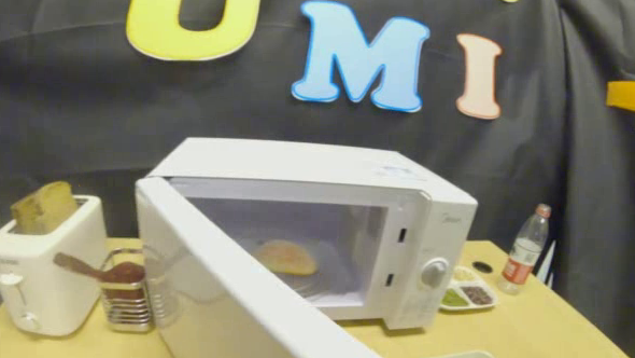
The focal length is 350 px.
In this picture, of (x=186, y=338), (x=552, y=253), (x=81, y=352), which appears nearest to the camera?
(x=186, y=338)

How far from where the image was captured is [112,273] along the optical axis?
408 millimetres

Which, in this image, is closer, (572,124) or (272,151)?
(272,151)

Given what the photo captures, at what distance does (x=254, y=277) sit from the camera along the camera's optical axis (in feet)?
0.63

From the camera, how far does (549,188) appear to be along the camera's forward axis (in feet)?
3.34

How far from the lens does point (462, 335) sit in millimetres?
512

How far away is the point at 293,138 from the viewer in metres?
0.84

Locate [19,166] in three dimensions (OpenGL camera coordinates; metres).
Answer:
(-0.670, 0.073, -0.567)

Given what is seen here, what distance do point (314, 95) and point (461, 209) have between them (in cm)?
51.3

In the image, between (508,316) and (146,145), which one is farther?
(146,145)

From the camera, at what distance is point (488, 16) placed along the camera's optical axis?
897mm

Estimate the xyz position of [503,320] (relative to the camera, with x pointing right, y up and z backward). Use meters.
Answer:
(0.379, -0.301, -0.559)

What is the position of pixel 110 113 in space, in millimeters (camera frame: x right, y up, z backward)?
(-447, 183, -648)

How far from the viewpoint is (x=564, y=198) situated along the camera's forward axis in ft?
3.16

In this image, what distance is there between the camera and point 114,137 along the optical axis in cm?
66.4

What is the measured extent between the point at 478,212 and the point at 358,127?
1.612ft

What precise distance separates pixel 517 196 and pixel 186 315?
3.588 ft

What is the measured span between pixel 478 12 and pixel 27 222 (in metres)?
1.26

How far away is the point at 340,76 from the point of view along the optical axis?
2.736 ft

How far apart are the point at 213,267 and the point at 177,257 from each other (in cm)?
6.8

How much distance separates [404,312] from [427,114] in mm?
646

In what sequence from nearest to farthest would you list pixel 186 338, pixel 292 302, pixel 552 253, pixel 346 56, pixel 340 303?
1. pixel 292 302
2. pixel 186 338
3. pixel 340 303
4. pixel 346 56
5. pixel 552 253

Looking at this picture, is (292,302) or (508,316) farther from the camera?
(508,316)
